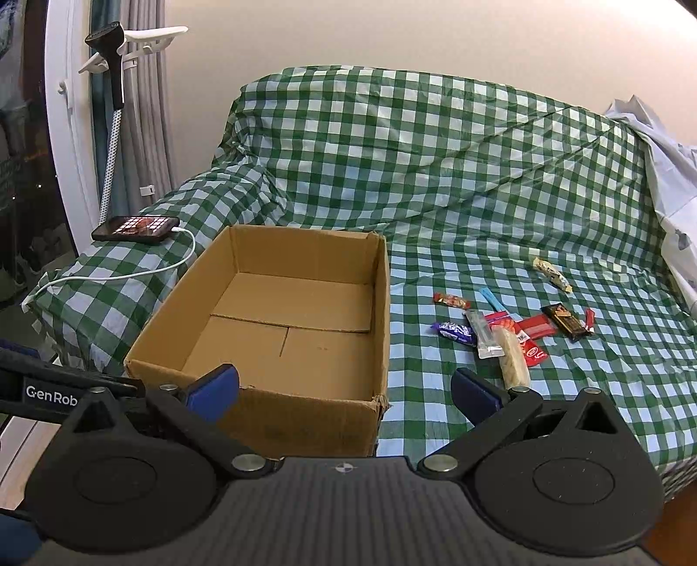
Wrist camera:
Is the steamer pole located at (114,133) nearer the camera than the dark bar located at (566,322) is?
No.
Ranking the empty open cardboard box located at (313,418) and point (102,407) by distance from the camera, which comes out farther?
The empty open cardboard box located at (313,418).
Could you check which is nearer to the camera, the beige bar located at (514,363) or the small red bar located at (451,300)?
The beige bar.
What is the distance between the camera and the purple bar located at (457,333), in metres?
~0.512 metres.
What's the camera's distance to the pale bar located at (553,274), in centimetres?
~64.6 centimetres.
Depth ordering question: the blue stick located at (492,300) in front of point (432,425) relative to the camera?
No.
